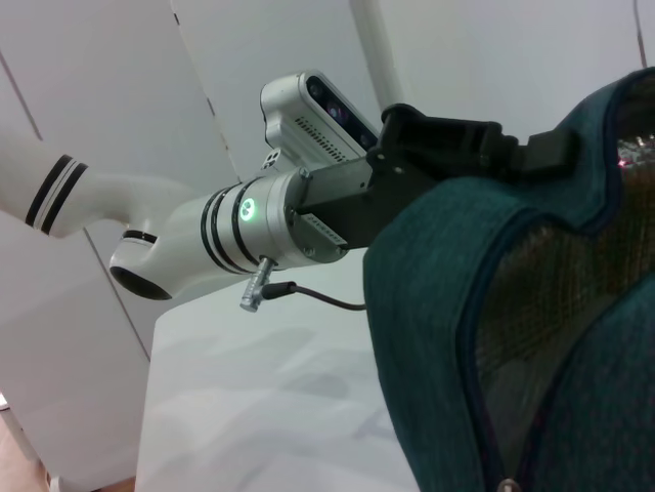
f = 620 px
Could you estimate how far point (608,151) is from the camera? Give it in m. Roughly is fine.
Answer: 0.2
Let me know the depth of point (51,115). Give it in m. Roughly is fine.
Answer: 1.4
Determine whether point (533,71) is positioned farther from the camera than point (5,273). (yes/no)
Answer: no
What's the distance to point (80,90) from the camera position? Give it in m. Roughly is fine.
Answer: 1.3
Give me the direct distance from point (5,273) to point (608,151). Give it in m. Roughly is fine.
Answer: 1.5
Determine whether point (226,67) is positioned at a distance of less than 0.53 m from the camera. (yes/no)
Answer: no
Could you estimate how far point (418,100) is from the camera? Give it in m. Roughly is fine.
Answer: 1.2
